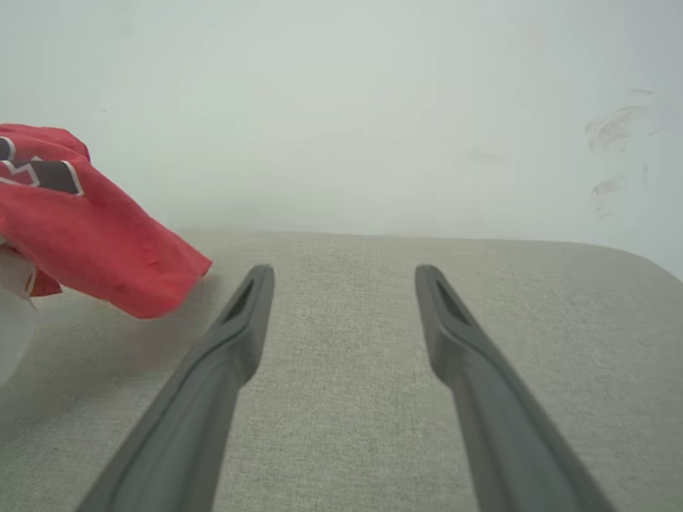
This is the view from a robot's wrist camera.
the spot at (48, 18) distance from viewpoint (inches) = 20.5
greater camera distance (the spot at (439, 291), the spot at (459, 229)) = spot at (459, 229)
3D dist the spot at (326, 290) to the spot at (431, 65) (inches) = 14.6
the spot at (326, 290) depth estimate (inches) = 13.9
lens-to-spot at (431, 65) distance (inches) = 20.0
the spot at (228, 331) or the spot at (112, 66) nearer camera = spot at (228, 331)
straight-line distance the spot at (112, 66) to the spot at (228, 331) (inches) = 25.7
